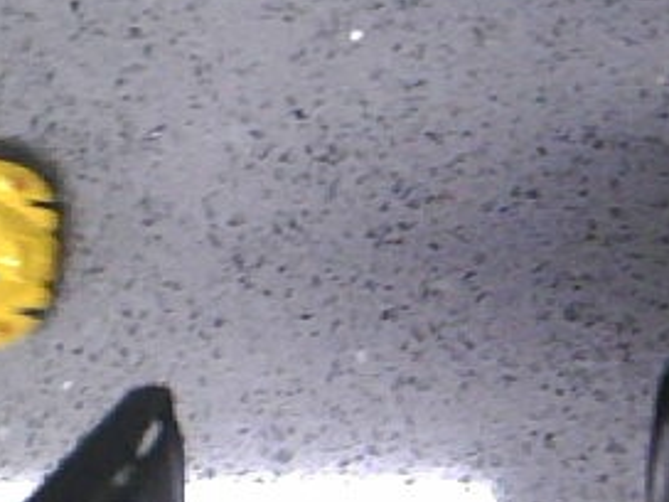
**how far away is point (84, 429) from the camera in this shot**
11.5 inches

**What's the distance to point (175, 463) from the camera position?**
4.2 inches

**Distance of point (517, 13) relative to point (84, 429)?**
5.5 inches

